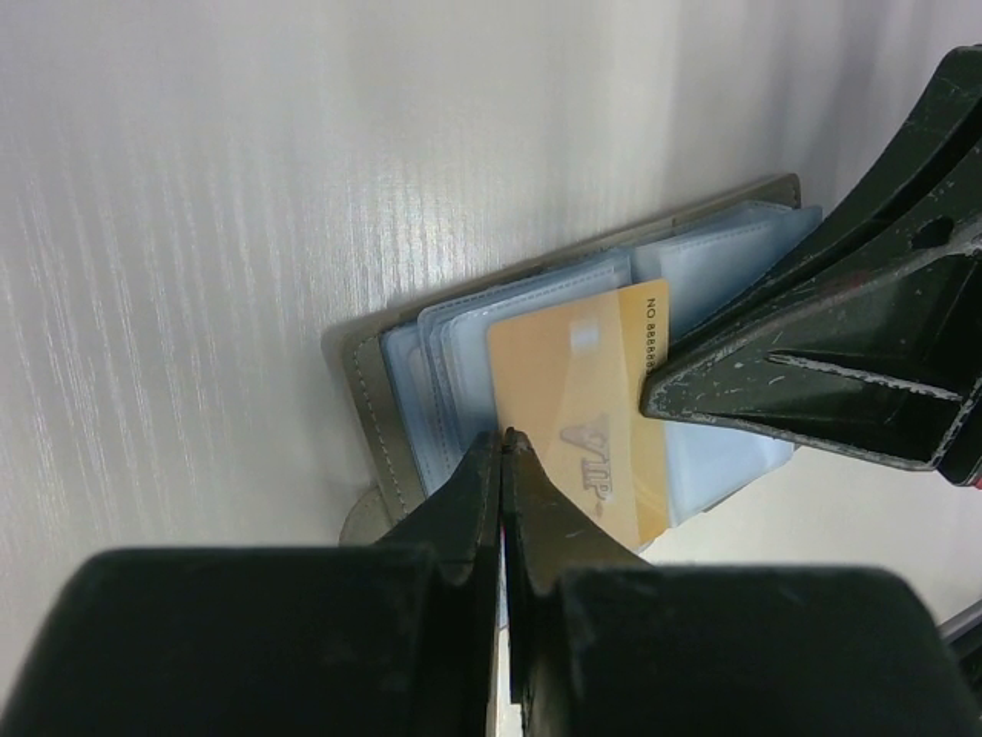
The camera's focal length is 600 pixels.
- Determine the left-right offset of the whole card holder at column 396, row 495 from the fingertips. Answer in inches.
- 1.1in left
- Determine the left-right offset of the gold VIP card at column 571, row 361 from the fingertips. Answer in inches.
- 0.7in right
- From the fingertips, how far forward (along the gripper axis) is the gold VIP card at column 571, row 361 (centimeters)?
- 2.1cm
